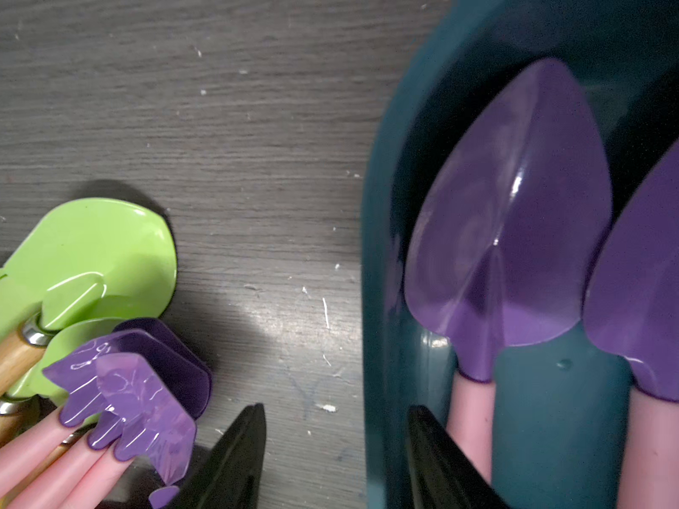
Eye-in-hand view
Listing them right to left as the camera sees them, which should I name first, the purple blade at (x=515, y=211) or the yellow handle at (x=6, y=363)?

The purple blade

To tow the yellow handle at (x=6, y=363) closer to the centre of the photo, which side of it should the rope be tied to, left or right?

Right

